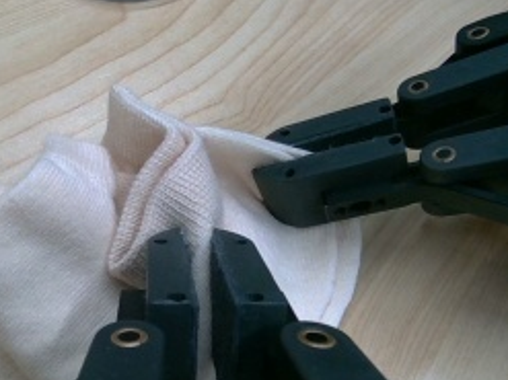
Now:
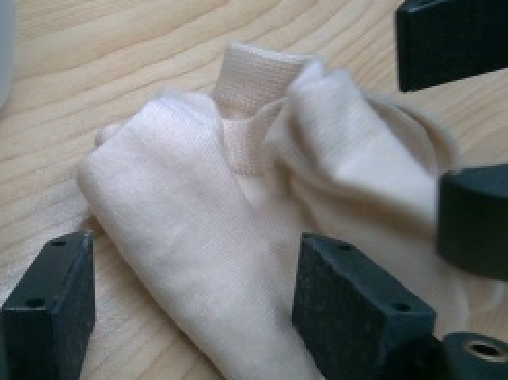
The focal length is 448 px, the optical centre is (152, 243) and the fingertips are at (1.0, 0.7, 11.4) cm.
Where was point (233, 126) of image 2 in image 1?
[125, 180]
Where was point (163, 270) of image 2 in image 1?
[51, 358]
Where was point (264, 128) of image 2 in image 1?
[144, 201]
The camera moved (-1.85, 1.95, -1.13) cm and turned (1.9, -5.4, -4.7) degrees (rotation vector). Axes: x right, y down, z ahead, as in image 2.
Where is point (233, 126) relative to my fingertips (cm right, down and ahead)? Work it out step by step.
Same point in image 1: (125, 180)
Lens distortion: small
Without the rotation = (125, 180) rotated by (-1.9, 5.4, 4.7) degrees = (172, 195)
Disparity in y = 195 − 126 = 69 px
Pixels from centre = 195 − 243 = -48 px
Depth = (focal length × move down − pixels from centre × move ahead) / disparity = (448 × 1.95 − (-48) × (-1.13)) / 69 = (873.6 − 54.24) / 69 = 819.36 / 69 = 11.9 cm
Right of the camera = (x − centre x) × depth / focal length = (233 − 152) × 11.9 / 448 = 2.2 cm
Down from the camera = (y − centre y) × depth / focal length = (126 − 243) × 11.9 / 448 = -3.1 cm
Offset = (right, down, depth) − fingertips = (2.2, -3.1, 11.9) − (1.0, 0.7, 11.4) = (1.2, -3.8, 0.5) cm
Would closing now pinch that exact spot? no
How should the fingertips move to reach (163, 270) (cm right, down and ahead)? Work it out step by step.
Same point in image 1: (51, 358)
Lens distortion: small
Without the rotation = (51, 358) rotated by (-1.9, 5.4, 4.7) degrees = (84, 365)
Disparity in y = 365 − 270 = 95 px
Pixels from centre = 365 − 243 = 122 px
Depth = (focal length × move down − pixels from centre × move ahead) / disparity = (448 × 1.95 − 122 × (-1.13)) / 95 = (873.6 − (-137.86)) / 95 = 1011.46 / 95 = 10.6 cm
Right of the camera = (x − centre x) × depth / focal length = (163 − 152) × 10.6 / 448 = 0.3 cm
Down from the camera = (y − centre y) × depth / focal length = (270 − 243) × 10.6 / 448 = 0.6 cm
Offset = (right, down, depth) − fingertips = (0.3, 0.6, 10.6) − (1.0, 0.7, 11.4) = (-0.7, -0.1, -0.8) cm
Would closing now pinch that exact spot? yes
